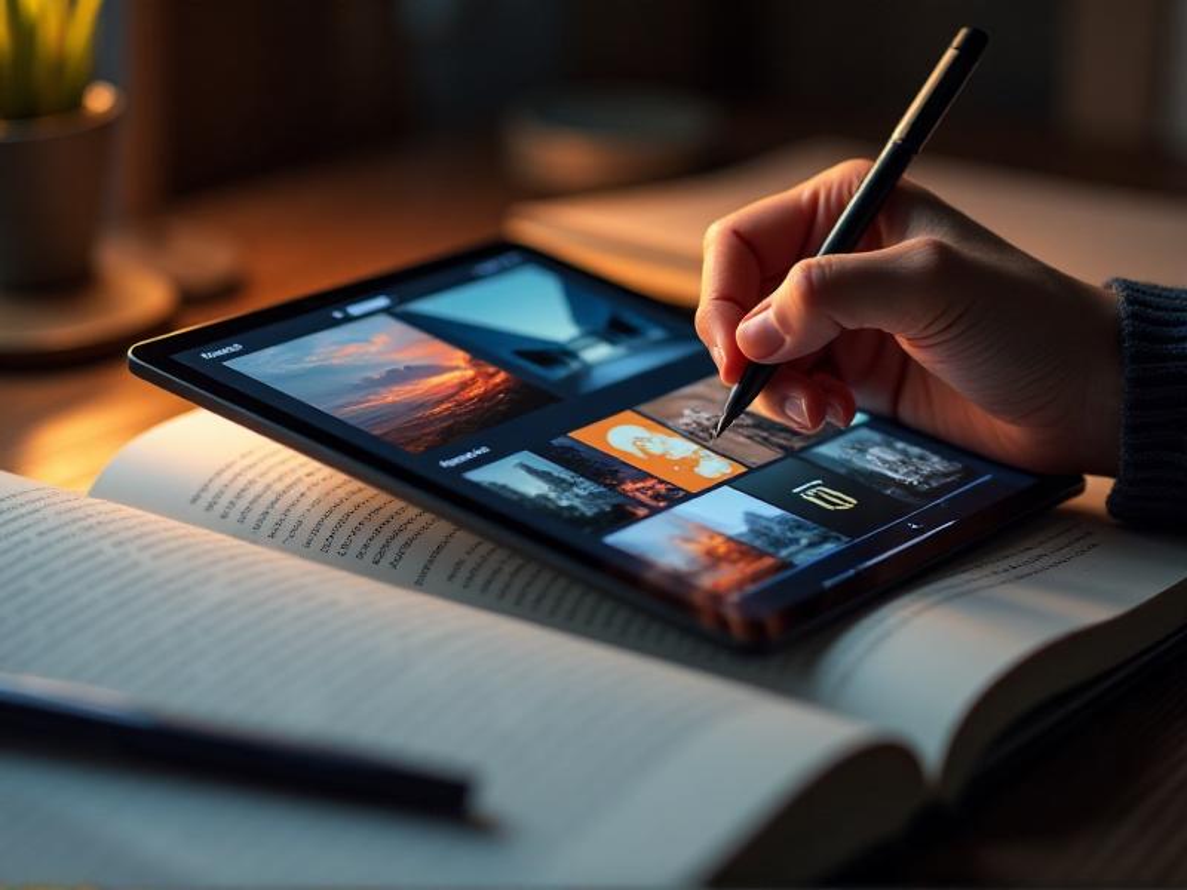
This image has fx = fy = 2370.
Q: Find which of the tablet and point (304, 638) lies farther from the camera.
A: tablet
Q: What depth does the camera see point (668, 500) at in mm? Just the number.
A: 614
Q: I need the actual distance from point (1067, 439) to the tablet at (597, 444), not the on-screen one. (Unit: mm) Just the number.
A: 132
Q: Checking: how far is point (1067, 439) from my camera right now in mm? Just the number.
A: 657
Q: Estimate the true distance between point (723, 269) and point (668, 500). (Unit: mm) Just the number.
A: 104
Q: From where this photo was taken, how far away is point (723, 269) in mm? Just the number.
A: 693
